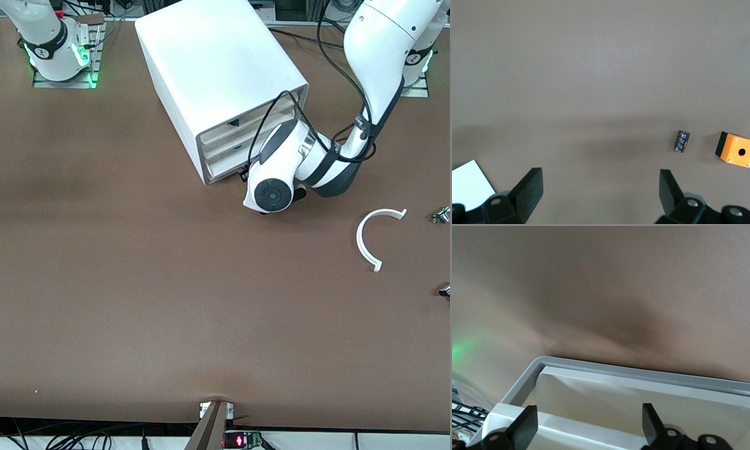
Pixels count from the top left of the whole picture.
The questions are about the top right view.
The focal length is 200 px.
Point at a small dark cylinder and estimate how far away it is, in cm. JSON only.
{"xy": [681, 140], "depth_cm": 59.5}
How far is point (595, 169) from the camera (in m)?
0.62
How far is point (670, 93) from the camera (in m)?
0.60
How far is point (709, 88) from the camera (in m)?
0.60
